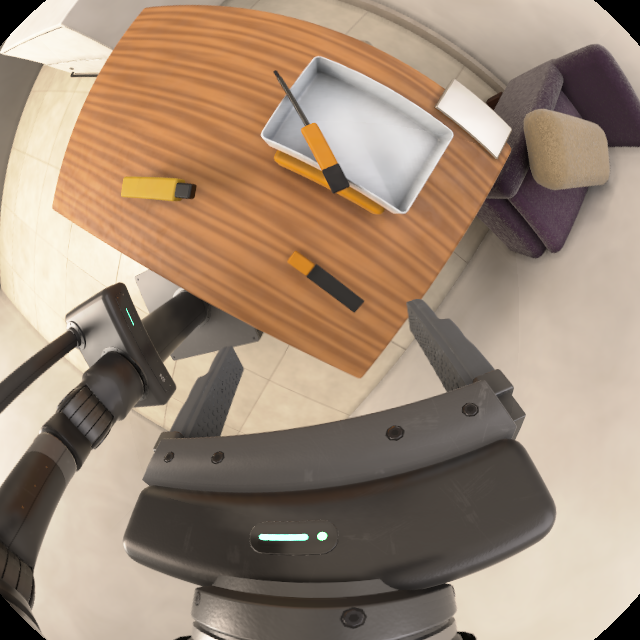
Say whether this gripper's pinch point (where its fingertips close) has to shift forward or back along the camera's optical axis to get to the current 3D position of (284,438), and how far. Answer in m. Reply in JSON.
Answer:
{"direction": "back", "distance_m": 0.089}

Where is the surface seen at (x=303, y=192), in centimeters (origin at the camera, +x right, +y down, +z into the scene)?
(-3.2, -24.5, 44.5)

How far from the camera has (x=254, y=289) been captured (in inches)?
20.78

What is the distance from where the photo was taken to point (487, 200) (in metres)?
0.665

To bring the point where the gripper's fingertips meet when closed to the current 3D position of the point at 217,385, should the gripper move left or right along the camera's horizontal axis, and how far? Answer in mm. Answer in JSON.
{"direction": "left", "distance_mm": 55}

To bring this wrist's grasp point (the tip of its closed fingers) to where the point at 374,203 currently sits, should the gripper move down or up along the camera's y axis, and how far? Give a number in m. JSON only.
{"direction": "up", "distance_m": 0.213}

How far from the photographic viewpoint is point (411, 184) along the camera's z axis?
0.381m

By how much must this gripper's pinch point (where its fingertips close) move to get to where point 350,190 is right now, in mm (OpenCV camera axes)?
(52, -232, 240)

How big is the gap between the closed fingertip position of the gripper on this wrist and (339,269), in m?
0.373

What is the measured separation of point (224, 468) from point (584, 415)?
80.2cm

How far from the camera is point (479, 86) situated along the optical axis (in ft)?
2.485

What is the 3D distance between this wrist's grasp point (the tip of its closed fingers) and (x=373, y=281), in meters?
0.389

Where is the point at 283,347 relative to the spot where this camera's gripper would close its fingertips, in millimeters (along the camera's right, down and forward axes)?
(-205, 144, 1262)

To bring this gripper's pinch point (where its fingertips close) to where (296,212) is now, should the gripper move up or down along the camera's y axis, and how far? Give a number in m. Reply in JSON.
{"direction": "up", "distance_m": 0.220}

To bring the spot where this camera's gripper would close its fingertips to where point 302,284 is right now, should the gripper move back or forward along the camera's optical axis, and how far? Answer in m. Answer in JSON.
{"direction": "forward", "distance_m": 0.368}

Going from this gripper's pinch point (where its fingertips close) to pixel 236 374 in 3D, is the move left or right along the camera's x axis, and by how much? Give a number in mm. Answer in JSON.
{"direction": "left", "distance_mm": 52}

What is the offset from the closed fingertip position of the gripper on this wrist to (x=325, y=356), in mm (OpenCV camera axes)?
(13, 75, 438)

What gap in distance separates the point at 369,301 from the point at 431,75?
1.318m

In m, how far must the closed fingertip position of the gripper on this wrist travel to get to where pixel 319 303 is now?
0.387

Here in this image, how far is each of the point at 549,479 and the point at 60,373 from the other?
315.3cm
